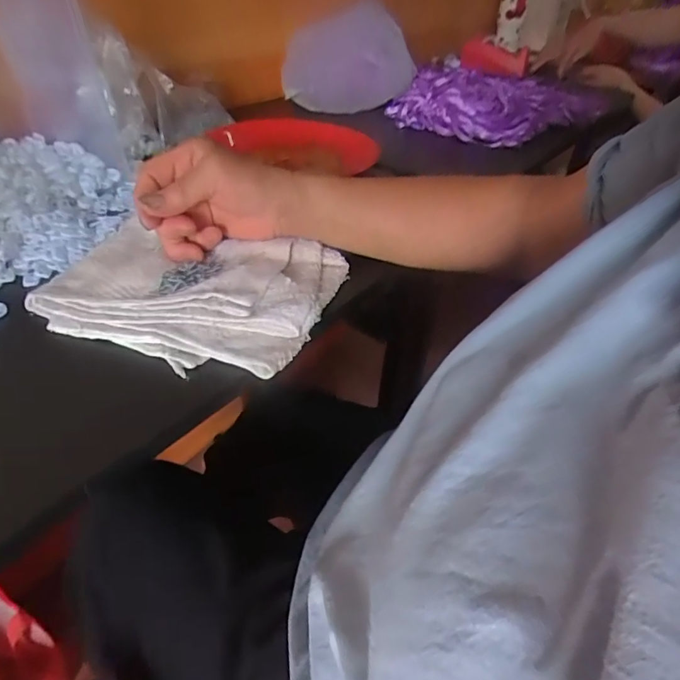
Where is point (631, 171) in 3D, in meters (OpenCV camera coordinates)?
(0.173, -0.100, 0.296)

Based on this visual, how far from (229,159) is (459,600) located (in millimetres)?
356

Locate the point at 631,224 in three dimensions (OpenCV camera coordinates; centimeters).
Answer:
(13.4, -5.3, 23.0)

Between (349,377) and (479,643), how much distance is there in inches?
28.73

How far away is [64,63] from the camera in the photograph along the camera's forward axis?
0.586 metres

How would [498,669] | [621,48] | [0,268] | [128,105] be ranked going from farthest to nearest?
[621,48], [128,105], [0,268], [498,669]

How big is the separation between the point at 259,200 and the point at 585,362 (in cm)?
29.2

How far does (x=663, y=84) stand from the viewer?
129.7 cm

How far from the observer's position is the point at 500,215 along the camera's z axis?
0.429 meters

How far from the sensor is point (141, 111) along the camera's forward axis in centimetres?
60.5

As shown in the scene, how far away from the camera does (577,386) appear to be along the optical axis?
0.202 metres

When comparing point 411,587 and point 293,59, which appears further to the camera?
point 293,59

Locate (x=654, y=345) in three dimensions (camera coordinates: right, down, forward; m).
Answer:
(0.121, 0.002, 0.193)

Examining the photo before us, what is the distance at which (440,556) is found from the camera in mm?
186

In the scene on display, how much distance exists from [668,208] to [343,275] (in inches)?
10.17

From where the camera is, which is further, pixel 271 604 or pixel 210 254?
pixel 210 254

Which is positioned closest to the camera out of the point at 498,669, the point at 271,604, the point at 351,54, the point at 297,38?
the point at 498,669

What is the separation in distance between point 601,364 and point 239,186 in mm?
302

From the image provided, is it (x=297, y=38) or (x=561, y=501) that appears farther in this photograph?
(x=297, y=38)

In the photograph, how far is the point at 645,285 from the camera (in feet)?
0.656

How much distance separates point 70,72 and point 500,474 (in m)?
0.665

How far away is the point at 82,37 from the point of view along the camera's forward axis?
51.8cm

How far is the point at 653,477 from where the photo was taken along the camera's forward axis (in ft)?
0.453
